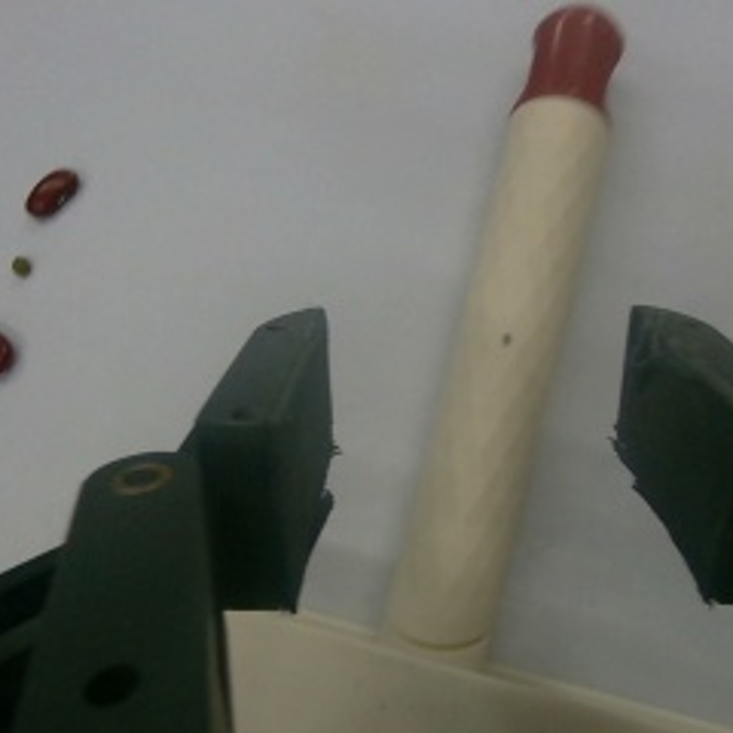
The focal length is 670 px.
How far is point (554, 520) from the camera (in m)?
0.138
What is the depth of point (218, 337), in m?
0.159
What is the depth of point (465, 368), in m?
0.133
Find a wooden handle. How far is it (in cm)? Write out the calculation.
Location: (502, 380)
Opposite edges: (463, 318), (561, 342)
Span in the image = √((561 - 463)² + (342 - 318)²) = 101 px
Real span ≈ 2.1 cm
Depth = focal length · real span / span in the image = 670 · 2.1 / 101 = 13.9 cm
